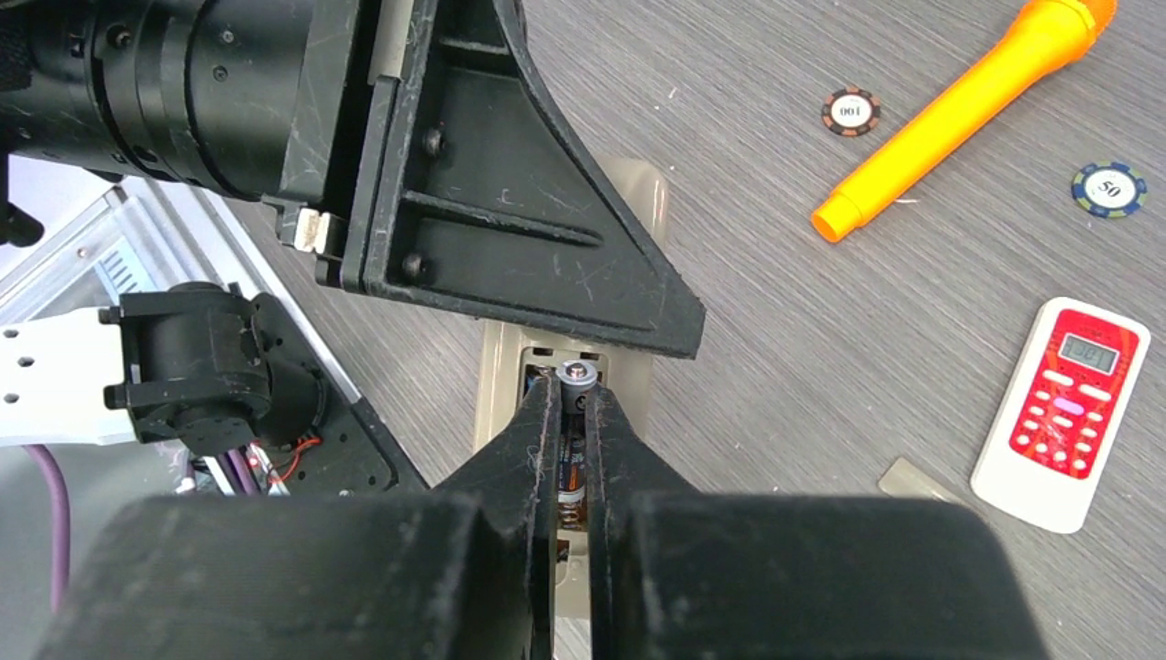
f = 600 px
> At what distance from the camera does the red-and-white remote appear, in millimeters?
About 337 mm.
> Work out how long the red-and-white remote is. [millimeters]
About 134 mm.
